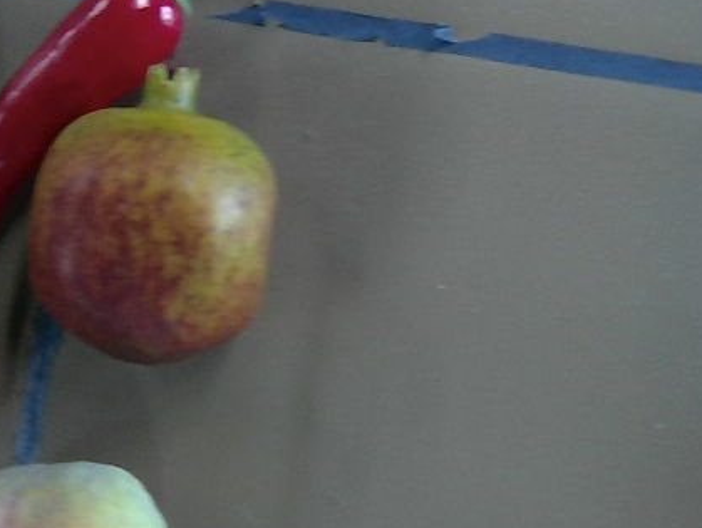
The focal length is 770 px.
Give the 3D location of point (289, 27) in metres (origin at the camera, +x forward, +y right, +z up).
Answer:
(0.275, -0.022, 0.085)

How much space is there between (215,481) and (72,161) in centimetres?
13.0

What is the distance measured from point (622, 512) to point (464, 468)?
0.189ft

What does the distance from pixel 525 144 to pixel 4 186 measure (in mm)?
181

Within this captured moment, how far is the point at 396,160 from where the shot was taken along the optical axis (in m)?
0.279

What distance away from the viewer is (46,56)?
240mm

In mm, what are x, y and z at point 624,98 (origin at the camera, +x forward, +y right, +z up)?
(286, 98, 60)

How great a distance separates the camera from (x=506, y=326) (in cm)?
28.4

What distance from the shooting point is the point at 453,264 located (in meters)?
0.282

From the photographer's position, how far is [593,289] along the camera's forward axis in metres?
0.286

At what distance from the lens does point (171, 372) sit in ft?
0.899

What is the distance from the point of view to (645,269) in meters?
0.288

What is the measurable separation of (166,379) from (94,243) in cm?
8.8

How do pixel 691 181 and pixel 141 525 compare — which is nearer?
pixel 141 525

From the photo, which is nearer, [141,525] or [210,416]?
[141,525]

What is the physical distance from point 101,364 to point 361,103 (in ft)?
0.433

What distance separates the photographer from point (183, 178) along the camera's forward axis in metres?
0.202

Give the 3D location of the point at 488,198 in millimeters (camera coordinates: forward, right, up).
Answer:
(282, 49, 24)

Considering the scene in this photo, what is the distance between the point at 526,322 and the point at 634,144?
7.5 centimetres

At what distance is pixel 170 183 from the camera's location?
0.201 metres
